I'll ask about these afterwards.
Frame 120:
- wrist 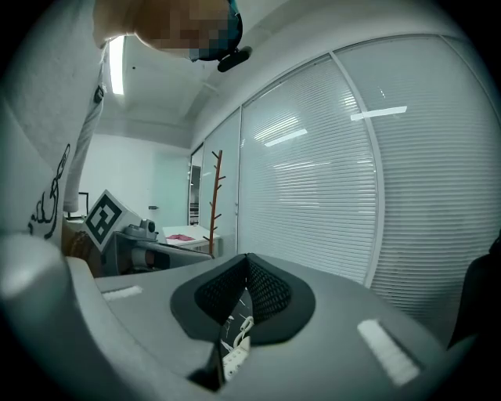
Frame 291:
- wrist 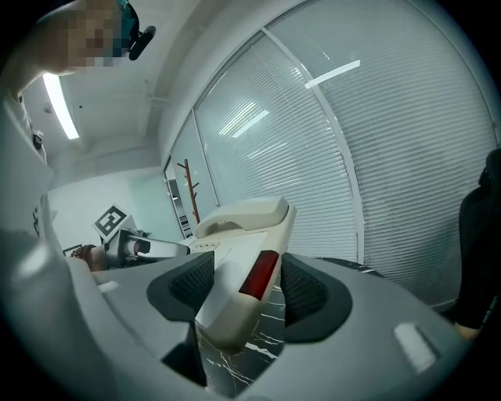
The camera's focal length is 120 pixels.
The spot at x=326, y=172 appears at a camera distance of 0.6 m.
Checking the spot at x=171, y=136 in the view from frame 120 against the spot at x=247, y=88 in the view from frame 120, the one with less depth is the spot at x=247, y=88 in the view from frame 120.
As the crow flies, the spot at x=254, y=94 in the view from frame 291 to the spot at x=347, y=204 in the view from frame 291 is 0.9 m.
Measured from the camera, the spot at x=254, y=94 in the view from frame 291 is 0.7 m away.
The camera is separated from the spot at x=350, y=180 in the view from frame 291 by 0.5 m.
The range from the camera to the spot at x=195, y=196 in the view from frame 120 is 3.0 m.
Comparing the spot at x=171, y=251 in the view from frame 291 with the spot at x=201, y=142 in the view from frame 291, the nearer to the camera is the spot at x=171, y=251 in the view from frame 291.
